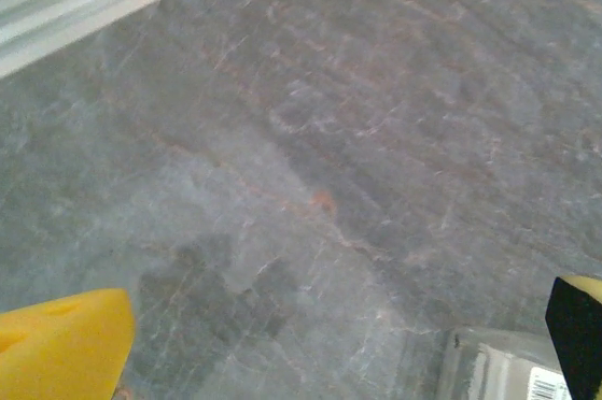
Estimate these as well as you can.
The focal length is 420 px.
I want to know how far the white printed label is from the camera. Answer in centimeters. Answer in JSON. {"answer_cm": 23.0}
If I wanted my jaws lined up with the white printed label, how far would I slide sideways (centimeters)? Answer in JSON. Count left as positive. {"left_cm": -11.5}
